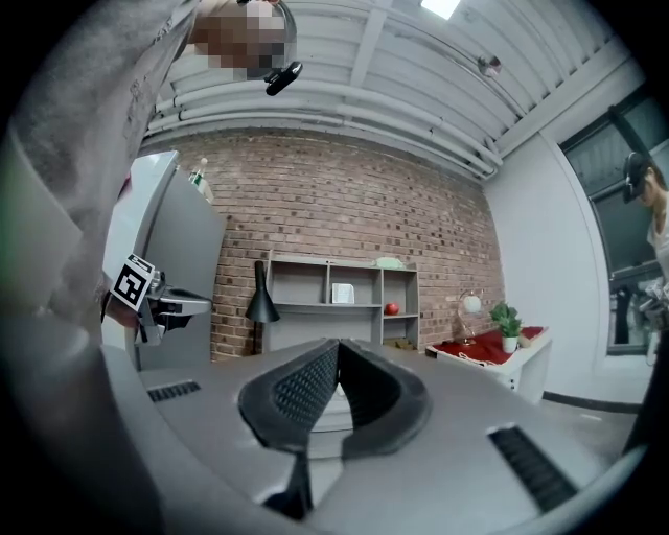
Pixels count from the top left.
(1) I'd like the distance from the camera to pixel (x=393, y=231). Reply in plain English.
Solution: It's about 111.9 centimetres away.
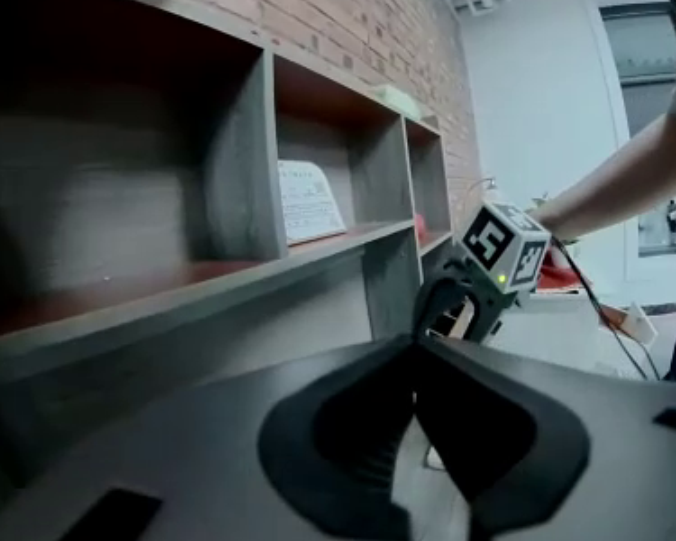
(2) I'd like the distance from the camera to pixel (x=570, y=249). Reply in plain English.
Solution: It's about 84.5 centimetres away.
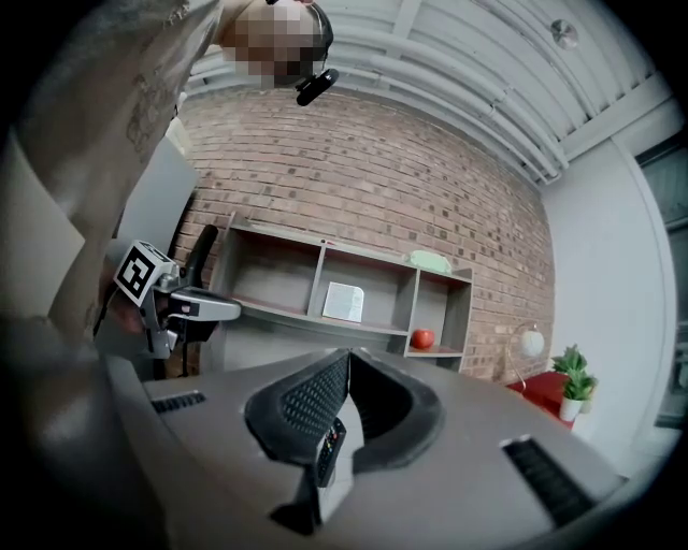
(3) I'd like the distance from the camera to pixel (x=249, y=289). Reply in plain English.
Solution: It's about 54.5 centimetres away.
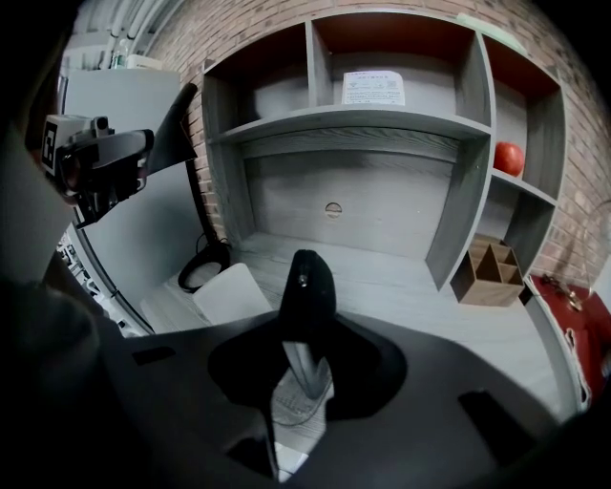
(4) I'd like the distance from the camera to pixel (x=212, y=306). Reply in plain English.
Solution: It's about 10.8 centimetres away.
